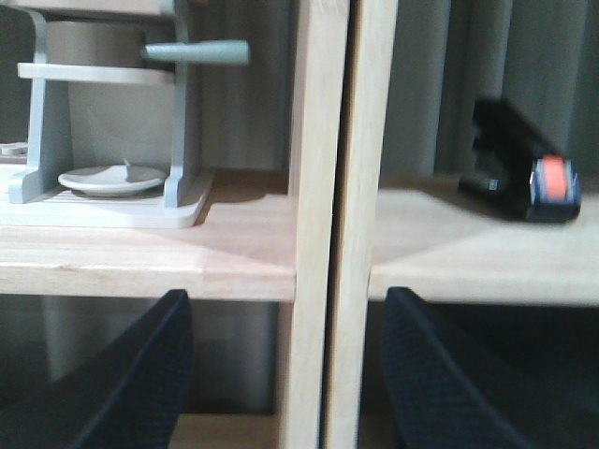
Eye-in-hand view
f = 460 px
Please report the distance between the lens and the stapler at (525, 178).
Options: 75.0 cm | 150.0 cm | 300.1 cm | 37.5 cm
37.5 cm

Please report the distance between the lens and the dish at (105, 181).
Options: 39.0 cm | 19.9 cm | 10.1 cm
39.0 cm

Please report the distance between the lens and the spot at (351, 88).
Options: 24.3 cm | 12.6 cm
24.3 cm

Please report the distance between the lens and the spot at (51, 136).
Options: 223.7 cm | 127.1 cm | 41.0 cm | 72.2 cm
41.0 cm

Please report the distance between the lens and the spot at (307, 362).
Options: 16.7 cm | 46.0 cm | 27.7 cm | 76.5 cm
27.7 cm

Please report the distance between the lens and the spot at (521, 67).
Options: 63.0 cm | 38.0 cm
63.0 cm

